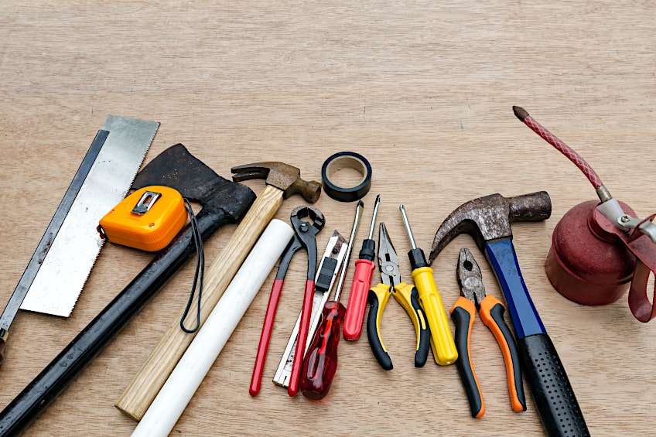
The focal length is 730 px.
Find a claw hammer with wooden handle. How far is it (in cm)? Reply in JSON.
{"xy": [217, 276], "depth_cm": 78.8}
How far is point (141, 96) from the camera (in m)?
0.986
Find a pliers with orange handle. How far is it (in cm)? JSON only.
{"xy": [497, 328], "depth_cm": 74.5}
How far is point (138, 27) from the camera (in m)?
1.079
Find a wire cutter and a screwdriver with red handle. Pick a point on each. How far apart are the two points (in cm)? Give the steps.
Wire cutter: at (277, 287), depth ≈ 78.4 cm
Screwdriver with red handle: at (327, 336), depth ≈ 72.6 cm
Offset across the image ≈ 6.9 cm
Depth offset = 78.4 - 72.6 = 5.8 cm
Total distance = sqrt(offset across the image^2 + depth offset^2) = sqrt(6.9^2 + 5.8^2) = 9.0 cm
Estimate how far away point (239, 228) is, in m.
0.822
